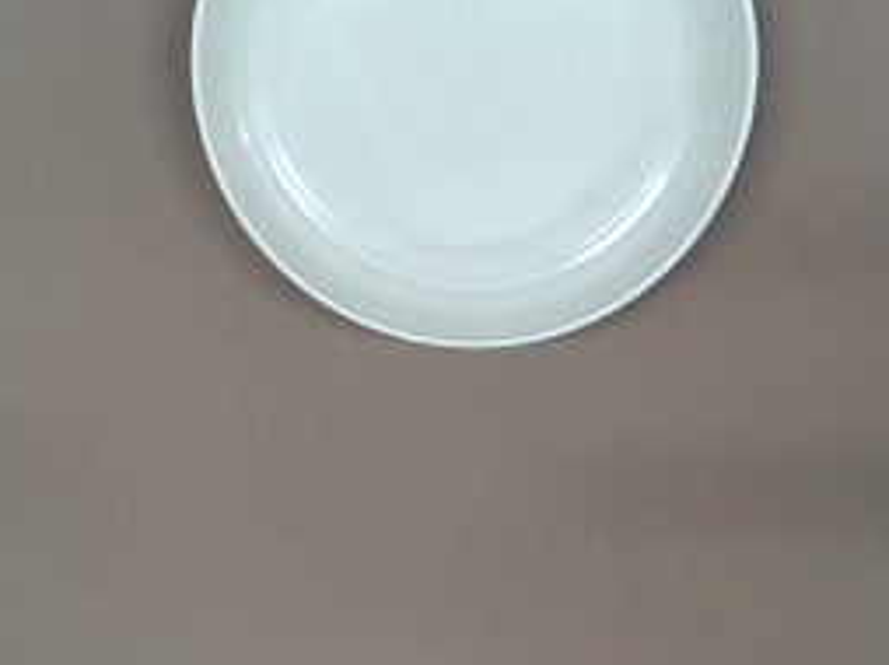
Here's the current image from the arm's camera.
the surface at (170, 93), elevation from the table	0 mm
